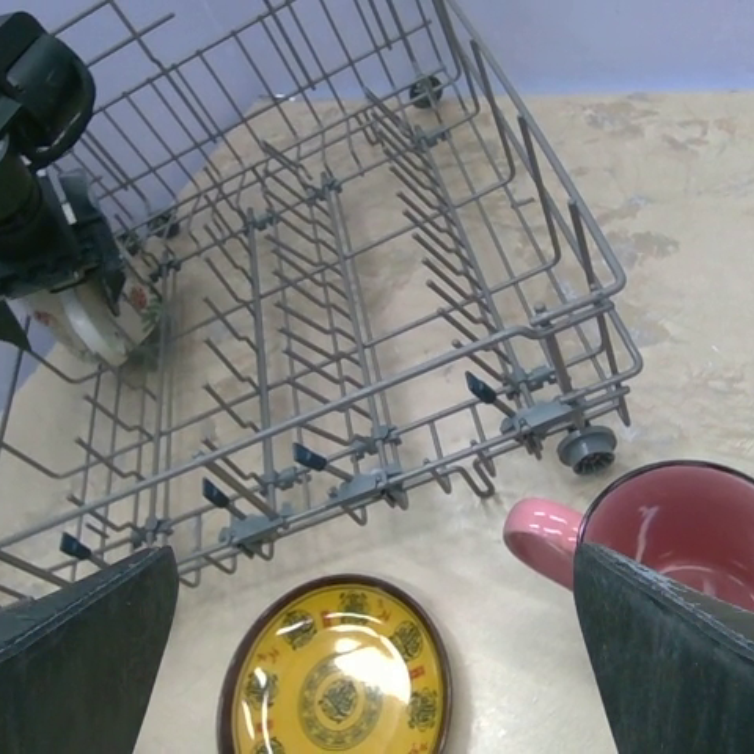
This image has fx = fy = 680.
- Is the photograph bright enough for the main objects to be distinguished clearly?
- Yes, the scene is lit well enough for the main objects to be distinguished clearly.
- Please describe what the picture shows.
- The picture shows a grey wire dish rack on a pale, worn surface, with a yellow patterned plate and a pink mug in front of it, dark gripper fingers at the bottom edge, and another dark gripper at the upper left by a pale dish with a floral pattern.
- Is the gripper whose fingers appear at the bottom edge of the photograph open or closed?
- The gripper is open, with its two fingers held well apart.
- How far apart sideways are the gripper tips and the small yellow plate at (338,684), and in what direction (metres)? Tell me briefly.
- Maybe 0.022 m to the left.
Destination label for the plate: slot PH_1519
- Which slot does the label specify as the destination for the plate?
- Slot PH_1519
